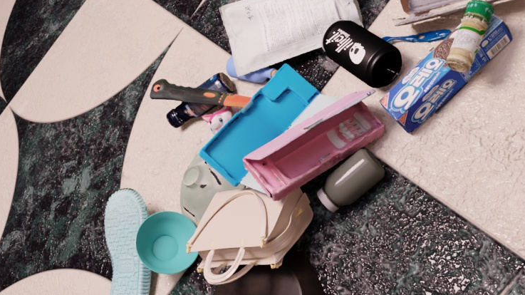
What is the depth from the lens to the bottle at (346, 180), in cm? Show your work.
Edge pixels: (322, 204), (376, 158)
True size parallel to the image plane ≈ 11.6 cm
Size in pixels = √((376 − 322)² + (204 − 158)²) = 71 px
Focal length ≈ 650 px
Depth = focal length × true size ÷ size in pixels = 650 × 11.6 ÷ 71 = 106.2 cm
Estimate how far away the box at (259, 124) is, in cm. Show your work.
Edge pixels: (309, 82), (219, 174)
True size parallel to the image plane ≈ 22.6 cm
Size in pixels = √((309 − 219)² + (174 − 82)²) = 129 px
Depth = focal length × true size ÷ size in pixels = 650 × 22.6 ÷ 129 = 113.9 cm
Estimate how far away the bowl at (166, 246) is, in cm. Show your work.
Edge pixels: (166, 211), (166, 274)
True size parallel to the image plane ≈ 12.1 cm
Size in pixels = 274 − 211 = 63 px
Depth = focal length × true size ÷ size in pixels = 650 × 12.1 ÷ 63 = 124.8 cm
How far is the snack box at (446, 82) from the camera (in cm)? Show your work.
Edge pixels: (393, 118), (500, 19)
True size parallel to the image plane ≈ 23.4 cm
Size in pixels = √((500 − 393)² + (118 − 19)²) = 146 px
Depth = focal length × true size ÷ size in pixels = 650 × 23.4 ÷ 146 = 104.2 cm
